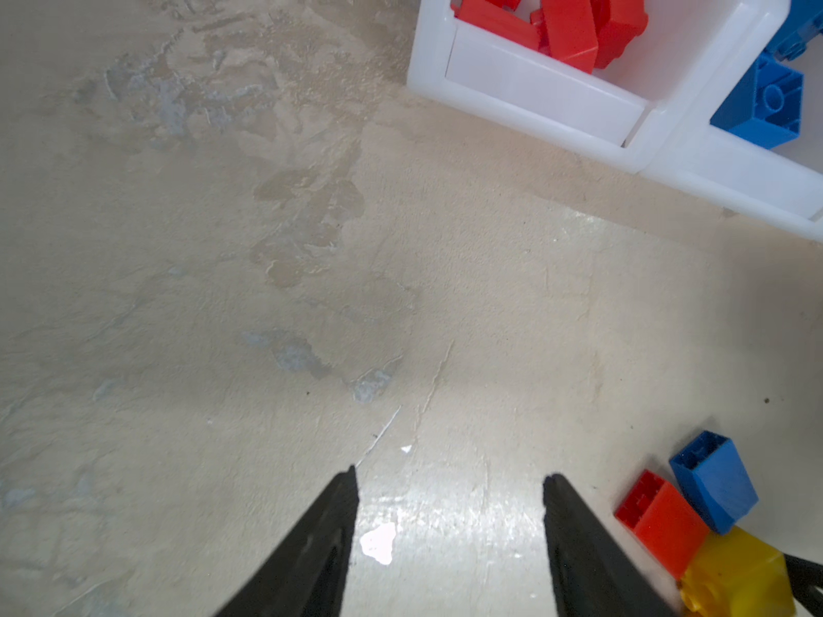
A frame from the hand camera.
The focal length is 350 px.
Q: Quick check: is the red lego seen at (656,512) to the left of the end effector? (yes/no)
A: No
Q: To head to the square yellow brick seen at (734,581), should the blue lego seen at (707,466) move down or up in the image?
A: Down
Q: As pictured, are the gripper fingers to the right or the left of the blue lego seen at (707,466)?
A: Left
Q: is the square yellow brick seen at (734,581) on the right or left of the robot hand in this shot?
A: Right
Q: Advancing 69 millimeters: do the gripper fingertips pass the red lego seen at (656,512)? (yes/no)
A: Yes
